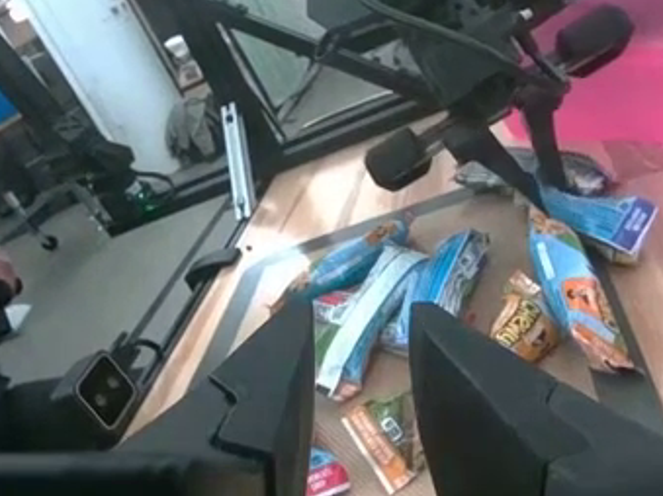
Query: Work out how far the surface at 566,147 is from the camera's viewpoint. Answer in a sentence.
Result: The surface at 566,147 has a depth from the camera of 21.0 inches.
Query: Tell me the depth offset from the surface at 427,350 to the surface at 505,225. Answer in a sentence.
Result: Behind the surface at 427,350, at a greater camera distance, sits the surface at 505,225, by 14.8 inches.
Query: I want to know how far the surface at 186,114 is from the camera. Answer in a sentence.
Result: The distance from the camera to the surface at 186,114 is 143.5 inches.
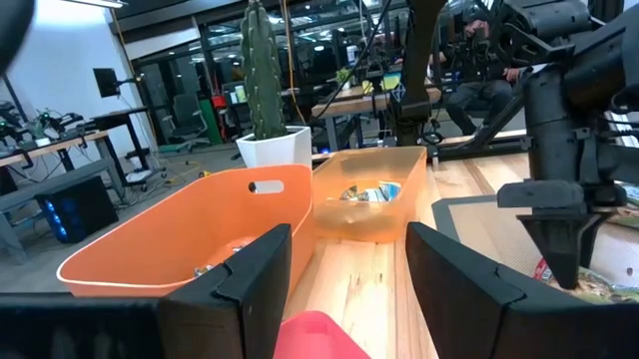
Query: Work out how far the surface at 36,183 is from the camera's viewpoint. Answer in a sentence.
Result: The surface at 36,183 has a depth from the camera of 115.7 inches.
Query: Tell me the depth offset from the surface at 19,220 to the surface at 119,32. Answer in a sentence.
Result: Behind the surface at 19,220, at a greater camera distance, sits the surface at 119,32, by 56.9 inches.
Query: I want to know how far the surface at 489,150 is from the camera. Answer in a sentence.
Result: The distance from the camera to the surface at 489,150 is 26.8 inches.
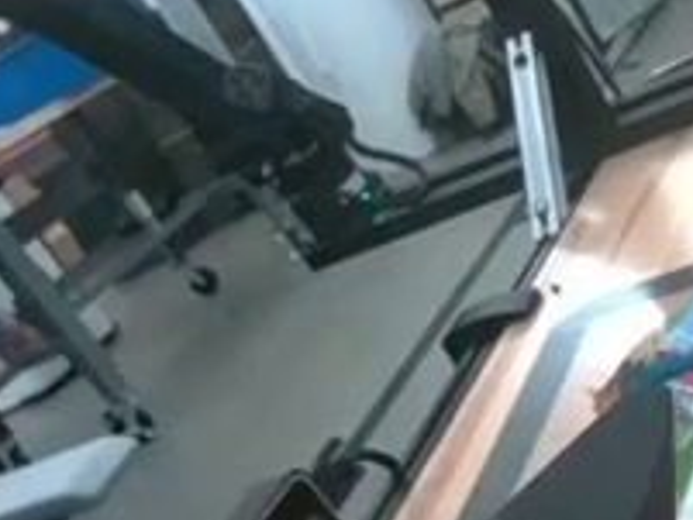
Query: Work out how far the surface at 274,507 is from the camera's viewpoint. Answer in a sentence.
Result: The surface at 274,507 has a depth from the camera of 19.3 inches.
Query: Tell me the depth offset from the surface at 587,452 to the surface at 415,494. Answer in a sentence.
Result: Behind the surface at 587,452, at a greater camera distance, sits the surface at 415,494, by 17.7 inches.
Query: I want to know how far the surface at 415,43 is from the camera. Answer in a sentence.
Result: The distance from the camera to the surface at 415,43 is 146.2 inches.
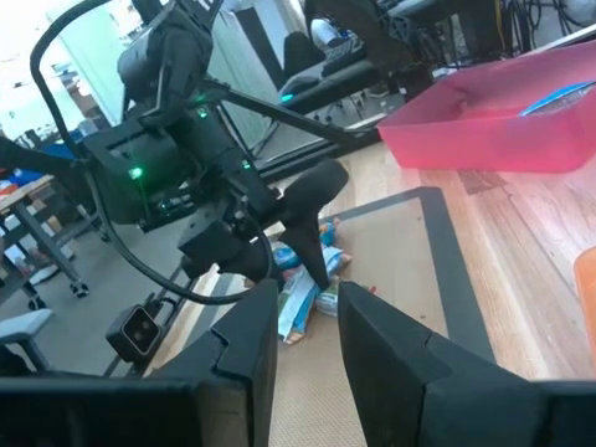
Query: Work out how far the surface at 356,342 is from the camera's viewpoint. Answer in a sentence.
Result: The surface at 356,342 has a depth from the camera of 3.5 inches.
Query: I want to know how far the surface at 406,239 is from the camera. Answer in a sentence.
Result: The distance from the camera to the surface at 406,239 is 17.1 inches.
